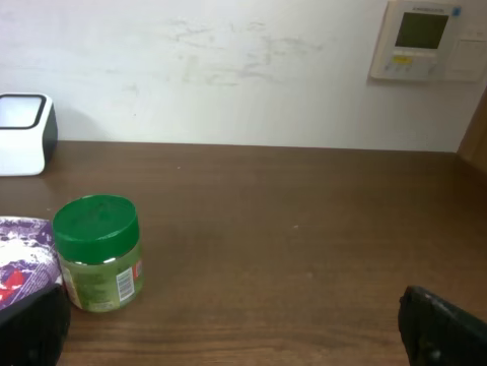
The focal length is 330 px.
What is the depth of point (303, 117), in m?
0.63
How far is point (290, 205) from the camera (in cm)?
46.5
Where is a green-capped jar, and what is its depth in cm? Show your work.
Pixel: (96, 220)
Edges: (91, 196), (107, 310)
Apparent size = sqrt((107 - 91)^2 + (310 - 196)^2) = 115 px
Actual size ≈ 9.9 cm
Distance = focal length * actual size / apparent size = 330 * 9.9 / 115 = 28.4 cm
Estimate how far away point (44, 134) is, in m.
0.48
